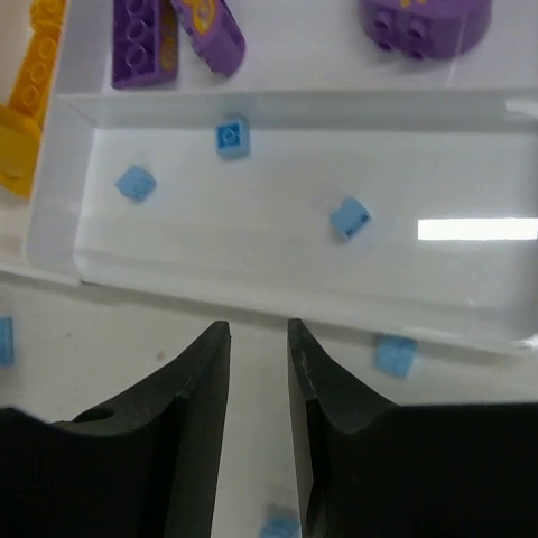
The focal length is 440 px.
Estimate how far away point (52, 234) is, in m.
0.260
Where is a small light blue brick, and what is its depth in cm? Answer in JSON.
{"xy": [232, 133], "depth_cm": 23.4}
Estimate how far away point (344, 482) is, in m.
0.053
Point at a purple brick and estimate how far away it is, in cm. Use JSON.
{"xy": [424, 28], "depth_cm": 18.9}
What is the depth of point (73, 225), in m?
0.275
